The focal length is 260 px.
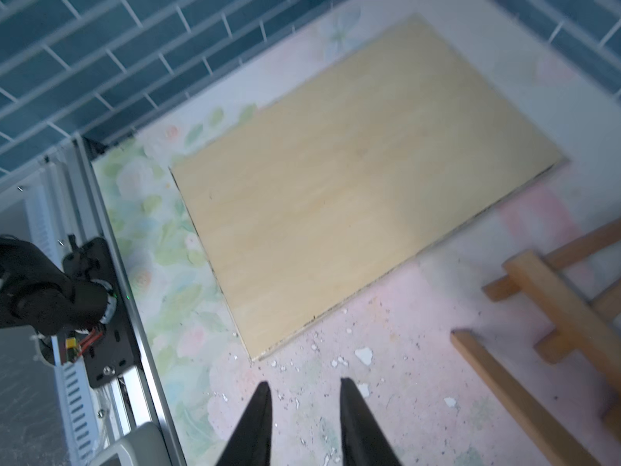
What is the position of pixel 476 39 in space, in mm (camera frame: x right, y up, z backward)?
(265, 290, -442)

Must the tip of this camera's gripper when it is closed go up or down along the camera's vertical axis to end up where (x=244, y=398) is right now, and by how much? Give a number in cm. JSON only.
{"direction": "down", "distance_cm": 14.0}

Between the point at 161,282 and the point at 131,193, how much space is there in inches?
6.44

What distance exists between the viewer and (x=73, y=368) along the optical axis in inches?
13.72

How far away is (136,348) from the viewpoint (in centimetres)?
34.8

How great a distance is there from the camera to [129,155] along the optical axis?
17.93 inches

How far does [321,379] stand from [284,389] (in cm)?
4.8

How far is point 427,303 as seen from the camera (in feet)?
1.08

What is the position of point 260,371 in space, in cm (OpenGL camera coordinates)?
(-6.5, -16.4, -32.6)

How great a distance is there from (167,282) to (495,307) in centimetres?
43.7

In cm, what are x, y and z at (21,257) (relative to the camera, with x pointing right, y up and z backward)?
(-28.7, -2.2, -24.6)

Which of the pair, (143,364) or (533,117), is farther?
(533,117)

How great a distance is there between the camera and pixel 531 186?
35.5cm

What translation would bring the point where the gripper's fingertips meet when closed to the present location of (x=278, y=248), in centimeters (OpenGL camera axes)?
(-4.1, 3.3, -26.2)

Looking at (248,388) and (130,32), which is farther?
(130,32)

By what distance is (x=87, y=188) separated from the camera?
43.9 cm

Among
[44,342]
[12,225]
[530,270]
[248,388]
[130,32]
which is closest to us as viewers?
[530,270]

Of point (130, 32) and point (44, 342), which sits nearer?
point (44, 342)

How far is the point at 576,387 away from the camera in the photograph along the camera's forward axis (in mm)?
290

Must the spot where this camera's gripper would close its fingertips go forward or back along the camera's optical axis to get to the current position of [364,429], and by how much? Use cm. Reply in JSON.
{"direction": "back", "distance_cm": 2.5}

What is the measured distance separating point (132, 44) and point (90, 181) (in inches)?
8.75

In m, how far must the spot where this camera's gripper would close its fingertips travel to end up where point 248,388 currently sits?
0.27

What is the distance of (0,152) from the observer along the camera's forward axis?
1.383ft

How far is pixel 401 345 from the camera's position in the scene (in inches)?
12.52

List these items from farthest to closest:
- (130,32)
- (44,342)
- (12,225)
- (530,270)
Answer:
(12,225)
(130,32)
(44,342)
(530,270)

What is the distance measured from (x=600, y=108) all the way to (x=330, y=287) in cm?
43.9

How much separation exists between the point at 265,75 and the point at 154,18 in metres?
0.18
